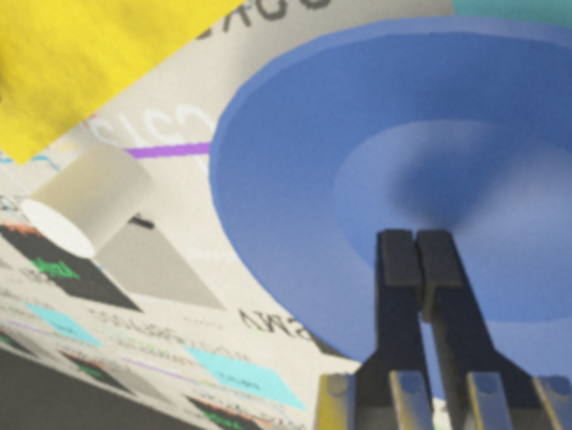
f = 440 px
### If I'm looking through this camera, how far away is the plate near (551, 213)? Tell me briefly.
Measured from the camera, the plate near (551, 213) is 11.3 cm away.

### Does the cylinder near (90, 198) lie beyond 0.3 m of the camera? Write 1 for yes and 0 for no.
0

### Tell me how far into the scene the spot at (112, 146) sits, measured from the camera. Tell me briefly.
The spot at (112, 146) sits 20.7 cm from the camera.

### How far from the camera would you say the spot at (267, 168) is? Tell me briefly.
The camera is separated from the spot at (267, 168) by 14.1 cm.

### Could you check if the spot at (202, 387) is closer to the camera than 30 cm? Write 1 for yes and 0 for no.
0

